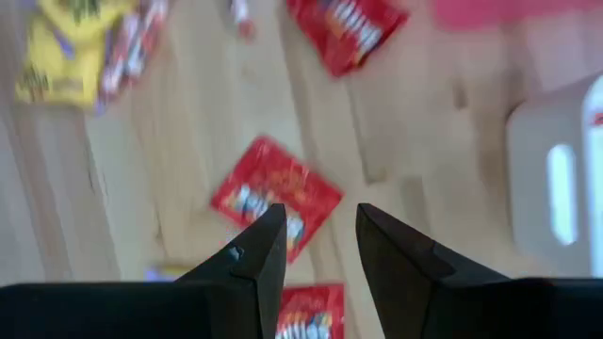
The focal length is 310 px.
**If the yellow packet @ <59, 79> and the red packet @ <270, 179> traded places, would the red packet @ <270, 179> then be on the right or left of the yellow packet @ <59, 79> in the photo?
A. left
B. right**
A

**If I tell you to grab whichever is farther right in the image, which do you take, the yellow packet @ <59, 79> or the red packet @ <270, 179>?
A. the red packet
B. the yellow packet**
A

